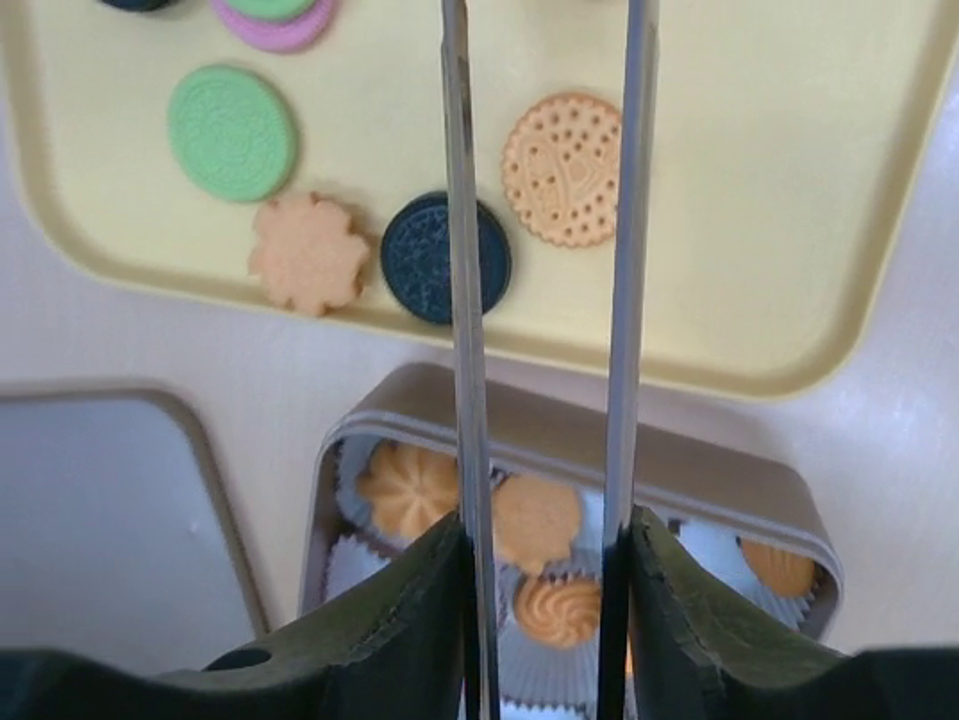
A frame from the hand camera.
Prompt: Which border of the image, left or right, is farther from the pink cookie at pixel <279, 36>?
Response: right

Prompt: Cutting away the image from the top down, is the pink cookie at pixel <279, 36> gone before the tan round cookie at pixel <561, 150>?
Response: yes

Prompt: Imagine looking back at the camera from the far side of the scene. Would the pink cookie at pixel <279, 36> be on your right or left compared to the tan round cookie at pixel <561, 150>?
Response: right

